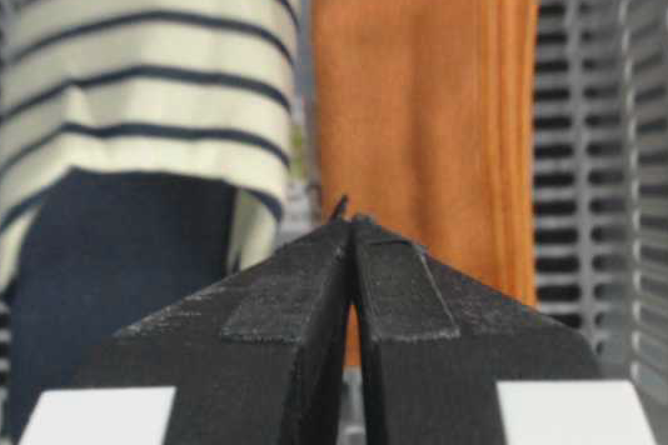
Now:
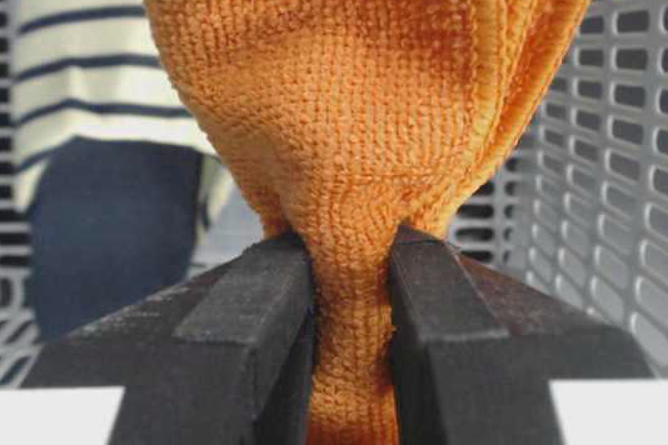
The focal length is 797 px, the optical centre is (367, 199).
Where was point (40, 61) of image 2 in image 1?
[34, 90]
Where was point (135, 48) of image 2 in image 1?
[152, 57]
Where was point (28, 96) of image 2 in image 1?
[15, 134]
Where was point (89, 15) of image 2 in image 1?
[95, 26]
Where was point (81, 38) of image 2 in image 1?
[85, 52]
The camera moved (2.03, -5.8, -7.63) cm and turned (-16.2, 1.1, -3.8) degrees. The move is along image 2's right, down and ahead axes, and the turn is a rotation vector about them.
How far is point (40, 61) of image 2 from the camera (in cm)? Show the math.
Same point in image 1: (34, 90)
Lens distortion: small
Without the rotation = (34, 90) rotated by (16.2, -1.1, 3.8) degrees = (2, -183)
Disparity in y = -183 - 61 = -244 px
Pixels from centre = -183 - 199 = -382 px
Depth = (focal length × move down - pixels from centre × move ahead) / disparity = (797 × (-5.8) - (-382) × (-7.63)) / (-244) = (-4622.6 - 2914.66) / (-244) = -7537.26 / (-244) = 30.9 cm
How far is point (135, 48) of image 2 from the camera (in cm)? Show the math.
Same point in image 1: (152, 57)
Lens distortion: small
Without the rotation = (152, 57) rotated by (16.2, -1.1, 3.8) degrees = (132, -213)
Disparity in y = -213 - 48 = -261 px
Pixels from centre = -213 - 199 = -412 px
Depth = (focal length × move down - pixels from centre × move ahead) / disparity = (797 × (-5.8) - (-412) × (-7.63)) / (-261) = (-4622.6 - 3143.56) / (-261) = -7766.16 / (-261) = 29.8 cm
